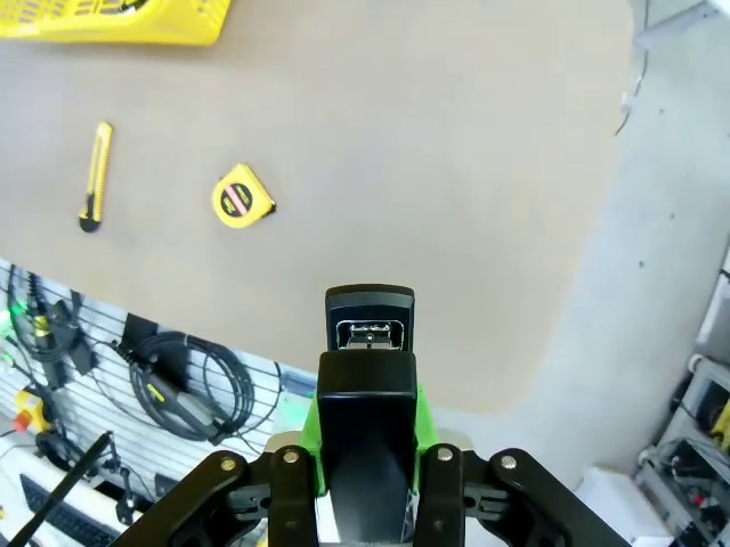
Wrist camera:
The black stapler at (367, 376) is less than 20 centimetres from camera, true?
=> Yes.
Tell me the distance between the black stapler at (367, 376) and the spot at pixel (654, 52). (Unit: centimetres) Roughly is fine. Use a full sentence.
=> The black stapler at (367, 376) and the spot at pixel (654, 52) sit about 174 centimetres from each other.
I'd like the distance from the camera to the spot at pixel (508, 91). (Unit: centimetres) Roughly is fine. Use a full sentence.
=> The spot at pixel (508, 91) sits 41 centimetres from the camera.
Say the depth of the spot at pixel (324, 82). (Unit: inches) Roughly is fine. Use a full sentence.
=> Seen from the camera, the spot at pixel (324, 82) lies at a depth of 16 inches.
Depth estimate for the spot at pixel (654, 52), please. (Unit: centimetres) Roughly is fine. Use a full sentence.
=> The spot at pixel (654, 52) appears at a camera distance of 112 centimetres.
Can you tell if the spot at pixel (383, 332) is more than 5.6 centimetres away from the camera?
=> Yes.
